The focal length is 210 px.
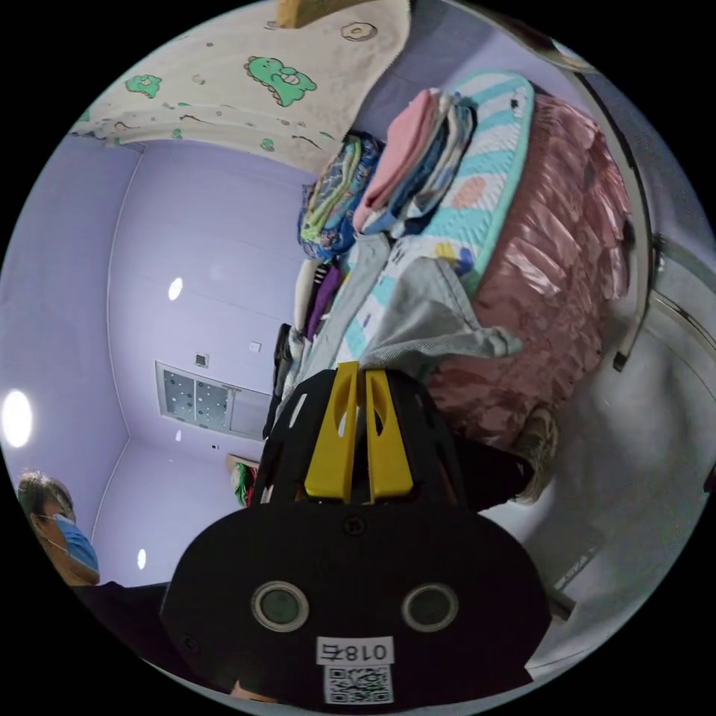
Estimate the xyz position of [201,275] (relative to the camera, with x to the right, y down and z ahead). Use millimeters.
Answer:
(-1316, -746, 1366)

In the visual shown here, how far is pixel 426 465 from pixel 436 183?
0.426m

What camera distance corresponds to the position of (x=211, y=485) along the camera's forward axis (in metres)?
2.069

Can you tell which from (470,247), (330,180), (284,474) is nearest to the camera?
(284,474)

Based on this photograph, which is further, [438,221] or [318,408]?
[438,221]

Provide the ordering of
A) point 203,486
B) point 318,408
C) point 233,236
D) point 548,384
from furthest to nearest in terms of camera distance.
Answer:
point 203,486 > point 233,236 > point 548,384 > point 318,408

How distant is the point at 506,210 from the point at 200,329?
7.010 feet

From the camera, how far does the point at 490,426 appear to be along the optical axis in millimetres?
390

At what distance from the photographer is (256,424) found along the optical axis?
87.38 inches

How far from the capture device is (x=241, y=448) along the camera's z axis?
2332 millimetres

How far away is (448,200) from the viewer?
0.266 metres

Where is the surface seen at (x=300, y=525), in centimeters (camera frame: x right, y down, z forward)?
(-1.5, 4.1, 4.4)

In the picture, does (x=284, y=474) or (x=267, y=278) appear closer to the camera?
(x=284, y=474)

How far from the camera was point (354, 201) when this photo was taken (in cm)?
69.6

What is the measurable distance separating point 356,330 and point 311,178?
161.6cm

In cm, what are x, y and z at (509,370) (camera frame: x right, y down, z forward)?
(26.3, 0.9, 31.5)

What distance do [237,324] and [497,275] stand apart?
1908 millimetres

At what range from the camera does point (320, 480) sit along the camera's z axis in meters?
0.061

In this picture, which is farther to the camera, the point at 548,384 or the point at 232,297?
the point at 232,297

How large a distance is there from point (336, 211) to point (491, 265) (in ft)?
2.407

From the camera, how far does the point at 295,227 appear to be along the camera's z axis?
141.9cm

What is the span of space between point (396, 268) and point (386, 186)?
159mm

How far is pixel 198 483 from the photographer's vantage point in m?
1.984
